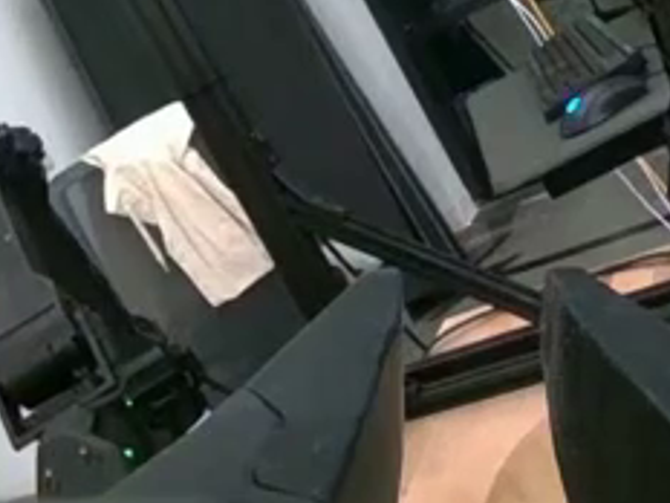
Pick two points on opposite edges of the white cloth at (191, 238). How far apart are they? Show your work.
True span: about 42.9 cm
Edge pixels: (128, 129), (227, 299)
Span in the image = sqrt((227 - 128)^2 + (299 - 129)^2) = 197 px
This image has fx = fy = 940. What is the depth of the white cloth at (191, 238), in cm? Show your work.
Distance = focal length * true span / span in the image = 940 * 42.9 / 197 = 204.7 cm
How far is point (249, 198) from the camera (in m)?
0.818
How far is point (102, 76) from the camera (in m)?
3.329
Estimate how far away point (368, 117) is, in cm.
365.3
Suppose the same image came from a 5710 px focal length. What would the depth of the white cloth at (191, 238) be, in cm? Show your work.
Distance = focal length * true span / span in the image = 5710 * 42.9 / 197 = 1243.4 cm
